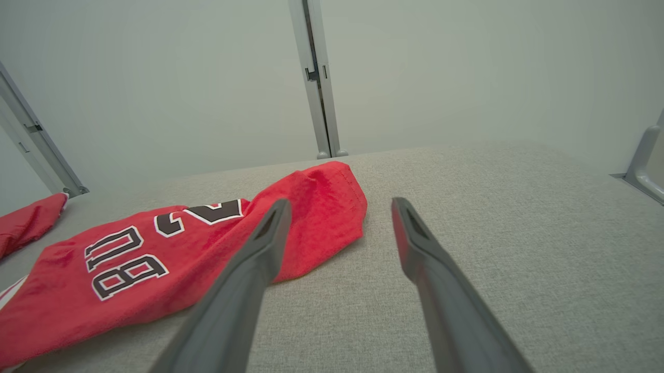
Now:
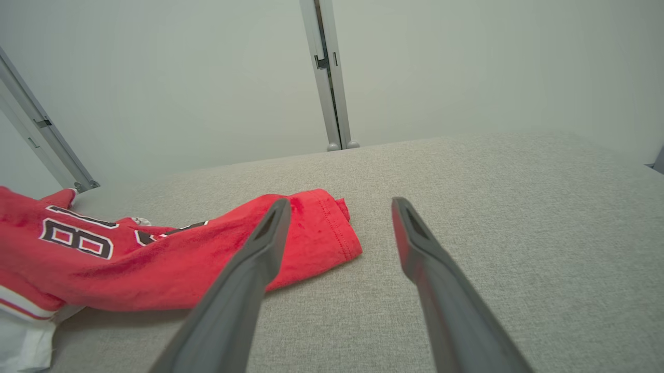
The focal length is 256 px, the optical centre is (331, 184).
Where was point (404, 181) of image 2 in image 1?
[385, 187]
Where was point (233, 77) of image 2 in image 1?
[226, 87]
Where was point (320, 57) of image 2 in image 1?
[311, 69]
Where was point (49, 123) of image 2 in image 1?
[39, 128]
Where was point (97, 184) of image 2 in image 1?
[86, 190]
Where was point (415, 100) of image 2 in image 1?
[400, 112]
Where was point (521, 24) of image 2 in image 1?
[498, 42]
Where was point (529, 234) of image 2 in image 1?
[493, 235]
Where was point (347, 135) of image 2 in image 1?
[336, 144]
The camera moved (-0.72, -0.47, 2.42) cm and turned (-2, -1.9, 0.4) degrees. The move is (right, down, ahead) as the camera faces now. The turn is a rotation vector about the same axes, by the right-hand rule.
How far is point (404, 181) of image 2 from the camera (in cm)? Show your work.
Match in image 1: (385, 187)
Lens distortion: small
With the camera's turn undone = (385, 187) rotated by (2, 1.9, -0.4) degrees = (394, 178)
Disparity in x = 394 - 404 = -10 px
Pixels from centre = 394 - 331 = 63 px
Depth = (focal length * move right - pixels from centre * move ahead) / disparity = (256 * (-0.72) - 63 * 2.42) / (-10) = (-184.32 - 152.46) / (-10) = -336.78 / (-10) = 33.7 cm
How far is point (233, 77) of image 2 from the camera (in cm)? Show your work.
Match in image 1: (226, 87)
Lens distortion: small
With the camera's turn undone = (226, 87) rotated by (2, 1.9, -0.4) degrees = (234, 79)
Disparity in y = 79 - 77 = 2 px, too small to triangulate
Depth: about 75.3 cm
